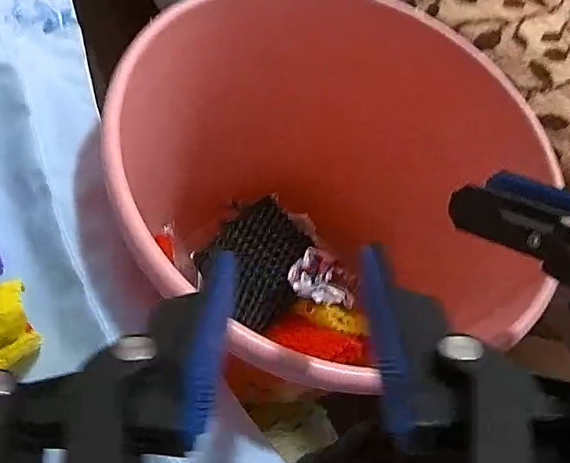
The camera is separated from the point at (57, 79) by 213 mm.
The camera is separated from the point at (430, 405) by 72 mm.
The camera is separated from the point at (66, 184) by 190 mm.
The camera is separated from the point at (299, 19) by 259 mm.
